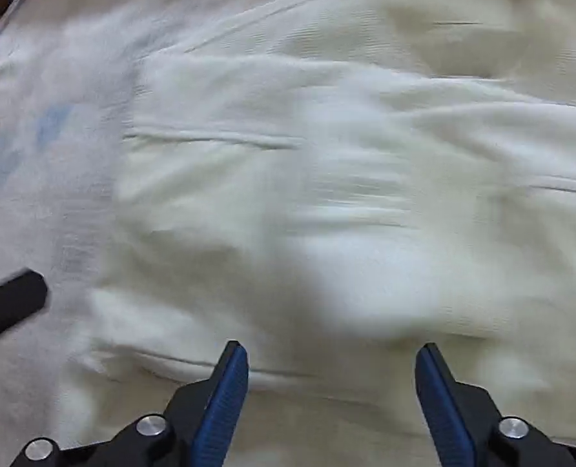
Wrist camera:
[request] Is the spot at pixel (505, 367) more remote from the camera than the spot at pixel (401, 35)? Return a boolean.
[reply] false
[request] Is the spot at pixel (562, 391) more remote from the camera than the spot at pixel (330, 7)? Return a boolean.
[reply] false
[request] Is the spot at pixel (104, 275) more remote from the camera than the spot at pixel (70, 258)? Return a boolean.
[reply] false
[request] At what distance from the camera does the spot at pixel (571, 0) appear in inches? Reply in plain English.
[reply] Roughly 10.4 inches from the viewpoint.
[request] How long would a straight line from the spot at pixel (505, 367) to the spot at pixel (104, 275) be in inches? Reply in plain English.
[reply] That's roughly 11.1 inches.
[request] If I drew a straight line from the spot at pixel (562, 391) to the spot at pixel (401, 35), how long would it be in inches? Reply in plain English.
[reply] About 11.4 inches.
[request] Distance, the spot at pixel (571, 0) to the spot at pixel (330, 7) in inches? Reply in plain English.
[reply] Approximately 9.6 inches.
